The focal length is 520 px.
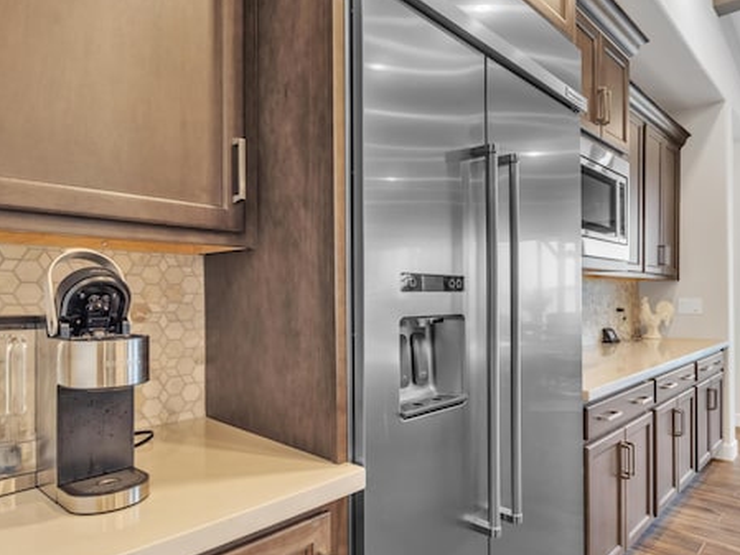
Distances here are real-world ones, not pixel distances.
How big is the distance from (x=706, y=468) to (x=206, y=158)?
152 inches

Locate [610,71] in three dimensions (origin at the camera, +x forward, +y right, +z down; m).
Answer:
(2.57, 1.22, -1.04)

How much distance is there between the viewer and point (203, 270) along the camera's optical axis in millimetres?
1458

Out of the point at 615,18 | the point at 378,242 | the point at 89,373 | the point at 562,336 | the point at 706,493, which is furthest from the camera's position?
the point at 706,493

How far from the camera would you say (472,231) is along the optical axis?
1.29m

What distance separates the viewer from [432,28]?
3.94ft

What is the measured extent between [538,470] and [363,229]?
953mm

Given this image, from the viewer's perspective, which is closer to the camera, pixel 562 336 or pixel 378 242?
pixel 378 242

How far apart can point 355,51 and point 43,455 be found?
0.95 metres

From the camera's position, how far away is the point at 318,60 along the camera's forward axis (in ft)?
3.50

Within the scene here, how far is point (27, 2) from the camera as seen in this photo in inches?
36.9

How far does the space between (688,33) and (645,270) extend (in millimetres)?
1443

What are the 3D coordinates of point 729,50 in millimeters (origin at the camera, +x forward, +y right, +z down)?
(3982, 2889, -1826)

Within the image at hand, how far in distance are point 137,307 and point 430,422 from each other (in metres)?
0.77

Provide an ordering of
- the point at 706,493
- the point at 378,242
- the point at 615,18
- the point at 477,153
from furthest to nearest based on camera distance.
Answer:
the point at 706,493 > the point at 615,18 > the point at 477,153 > the point at 378,242

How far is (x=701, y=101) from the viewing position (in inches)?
151

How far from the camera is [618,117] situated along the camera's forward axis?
2.65m

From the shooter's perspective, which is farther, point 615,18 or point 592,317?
point 592,317

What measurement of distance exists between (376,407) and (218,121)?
70cm

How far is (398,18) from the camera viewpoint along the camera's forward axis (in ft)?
3.72

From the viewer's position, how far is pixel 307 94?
3.59 feet

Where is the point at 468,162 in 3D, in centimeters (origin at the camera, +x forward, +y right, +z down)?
(128, 25, -28)

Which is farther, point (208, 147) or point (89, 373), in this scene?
point (208, 147)
